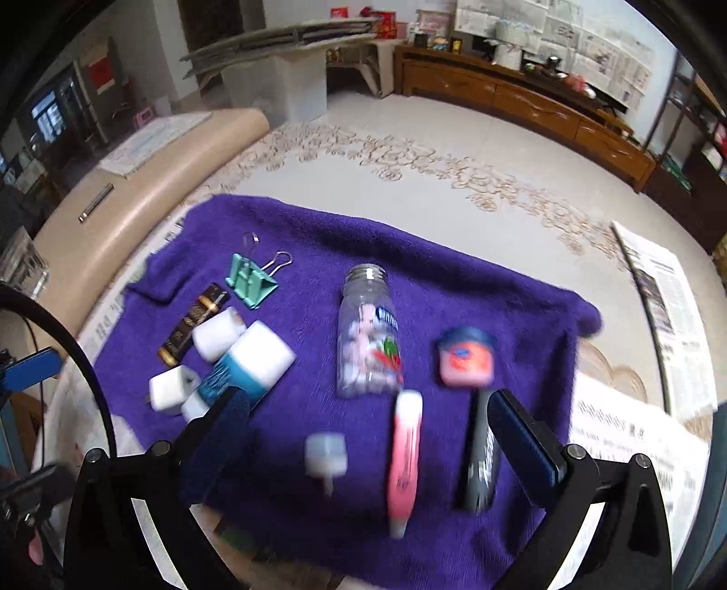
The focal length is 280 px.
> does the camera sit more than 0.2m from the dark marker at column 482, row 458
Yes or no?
no
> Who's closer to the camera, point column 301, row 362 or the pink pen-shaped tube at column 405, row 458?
pink pen-shaped tube at column 405, row 458
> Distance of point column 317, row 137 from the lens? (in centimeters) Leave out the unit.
35.0
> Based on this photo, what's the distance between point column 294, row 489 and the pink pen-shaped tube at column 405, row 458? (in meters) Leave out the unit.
0.070
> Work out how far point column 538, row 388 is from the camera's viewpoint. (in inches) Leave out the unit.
6.4
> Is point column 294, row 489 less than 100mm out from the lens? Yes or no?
no
